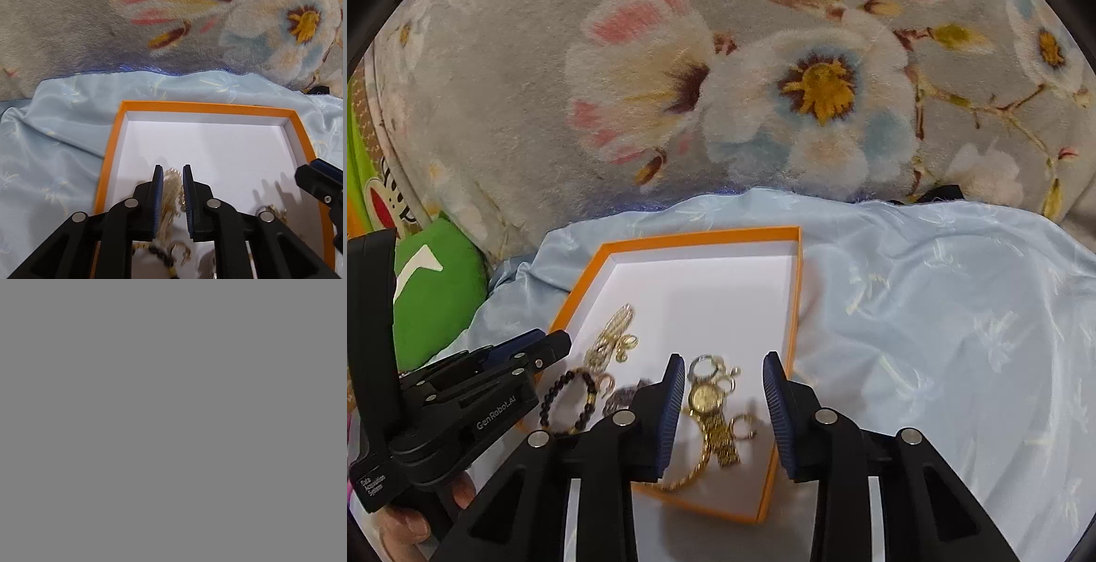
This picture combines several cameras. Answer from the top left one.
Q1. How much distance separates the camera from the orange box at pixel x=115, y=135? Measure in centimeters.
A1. 15.7 centimeters

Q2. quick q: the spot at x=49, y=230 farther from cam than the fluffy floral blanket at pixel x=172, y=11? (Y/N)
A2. N

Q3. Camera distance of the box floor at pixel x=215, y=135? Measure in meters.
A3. 0.185 meters

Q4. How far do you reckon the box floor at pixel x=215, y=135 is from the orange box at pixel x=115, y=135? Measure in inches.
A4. 4.1 inches

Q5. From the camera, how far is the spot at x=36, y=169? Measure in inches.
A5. 6.3 inches

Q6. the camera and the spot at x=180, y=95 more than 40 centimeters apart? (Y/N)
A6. N

